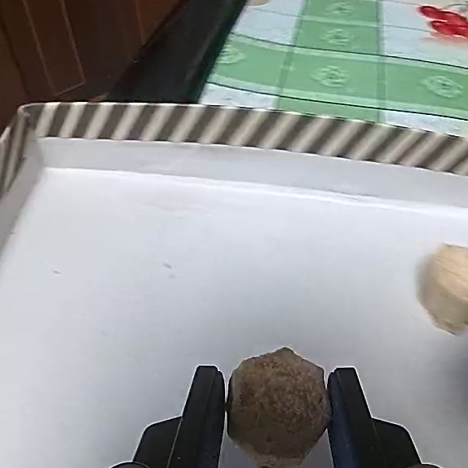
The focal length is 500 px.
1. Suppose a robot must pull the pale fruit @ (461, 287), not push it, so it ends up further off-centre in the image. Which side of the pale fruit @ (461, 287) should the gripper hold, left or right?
right
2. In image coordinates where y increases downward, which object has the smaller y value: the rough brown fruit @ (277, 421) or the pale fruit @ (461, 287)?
the pale fruit
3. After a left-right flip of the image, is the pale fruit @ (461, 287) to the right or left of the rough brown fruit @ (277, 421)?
left
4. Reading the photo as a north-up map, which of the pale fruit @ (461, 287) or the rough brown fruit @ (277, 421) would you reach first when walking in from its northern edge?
the pale fruit
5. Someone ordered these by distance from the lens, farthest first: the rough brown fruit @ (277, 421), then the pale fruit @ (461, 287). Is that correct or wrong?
wrong
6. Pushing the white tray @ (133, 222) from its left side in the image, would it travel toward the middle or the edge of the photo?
the middle
